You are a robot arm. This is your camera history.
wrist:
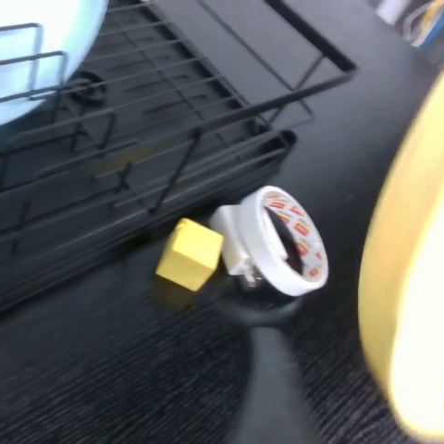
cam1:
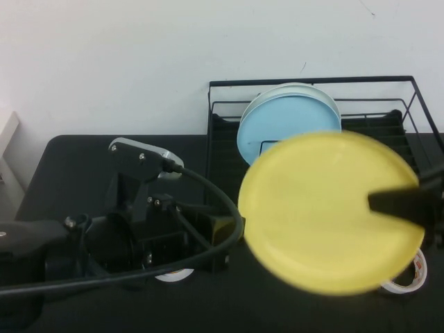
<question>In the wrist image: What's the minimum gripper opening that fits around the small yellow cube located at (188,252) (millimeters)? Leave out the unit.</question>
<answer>43</answer>
